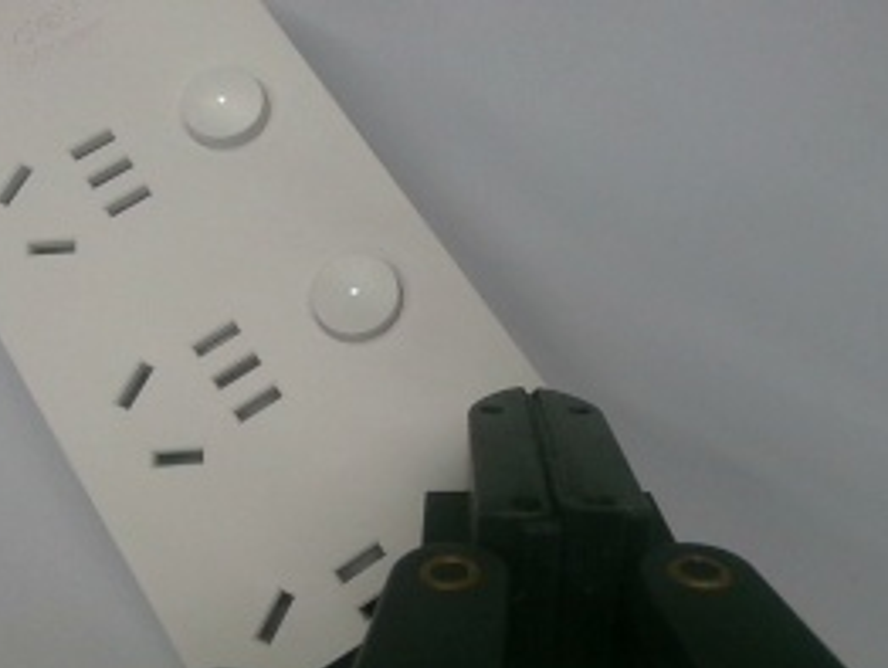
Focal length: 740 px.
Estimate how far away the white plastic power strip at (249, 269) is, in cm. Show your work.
Real size ≈ 6.6 cm
Opposite edges: (35, 393), (393, 187)
Size in pixels = √((393 - 35)² + (393 - 187)²) = 413 px
Depth = focal length × real size / size in pixels = 740 × 6.6 / 413 = 11.8 cm
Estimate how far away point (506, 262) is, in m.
0.155
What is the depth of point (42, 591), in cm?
13.5
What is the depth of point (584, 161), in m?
0.162
